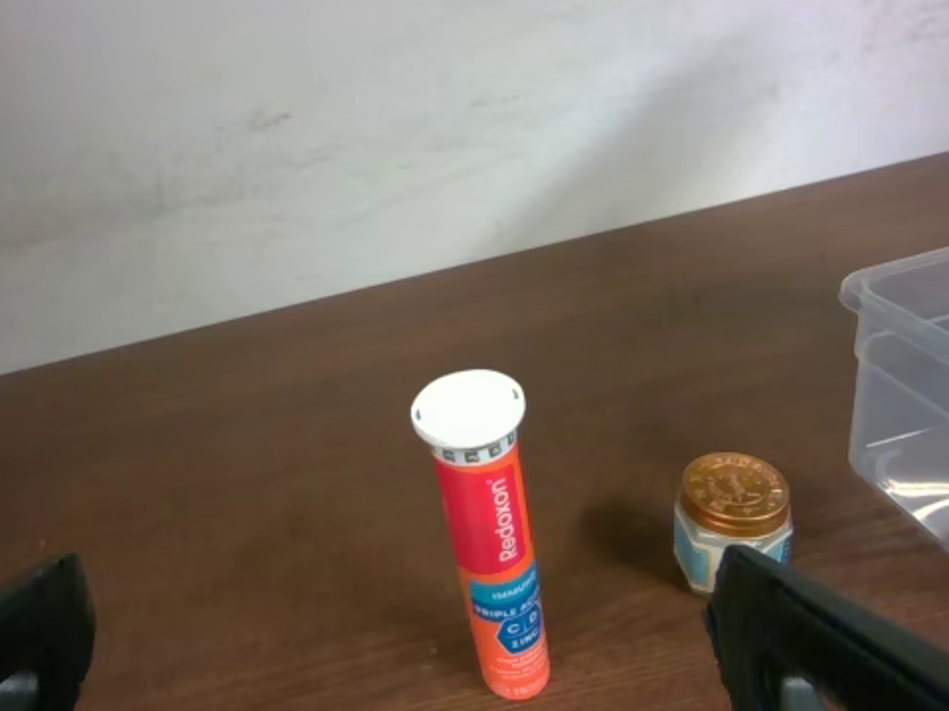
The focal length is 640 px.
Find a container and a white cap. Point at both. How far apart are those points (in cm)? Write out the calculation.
Container: pixel (944, 441), depth ≈ 25.4 cm
White cap: pixel (469, 405), depth ≈ 18.3 cm
Offset across the image ≈ 19.8 cm
Depth offset = 25.4 - 18.3 = 7.1 cm
Total distance = √(offset across the image² + depth offset²) = √(19.8² + 7.1²) = 21.0 cm
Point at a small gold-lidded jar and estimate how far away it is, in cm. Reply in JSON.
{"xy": [732, 510], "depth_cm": 24.0}
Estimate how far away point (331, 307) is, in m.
0.60
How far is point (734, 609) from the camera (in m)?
0.09
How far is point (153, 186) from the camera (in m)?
0.56
